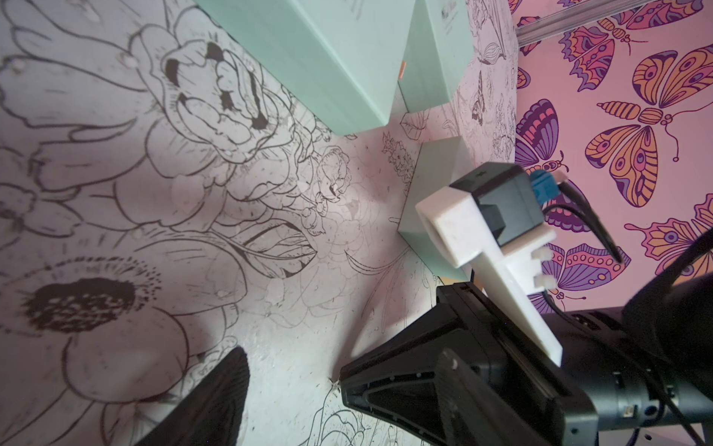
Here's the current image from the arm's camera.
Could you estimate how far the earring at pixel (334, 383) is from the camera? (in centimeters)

15.8 cm

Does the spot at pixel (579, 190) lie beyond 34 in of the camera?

no

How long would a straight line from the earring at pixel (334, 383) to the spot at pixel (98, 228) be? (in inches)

5.5 in

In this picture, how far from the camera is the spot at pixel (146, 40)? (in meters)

0.080 m

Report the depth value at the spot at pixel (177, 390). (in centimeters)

9.1 cm

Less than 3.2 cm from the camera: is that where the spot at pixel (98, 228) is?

no

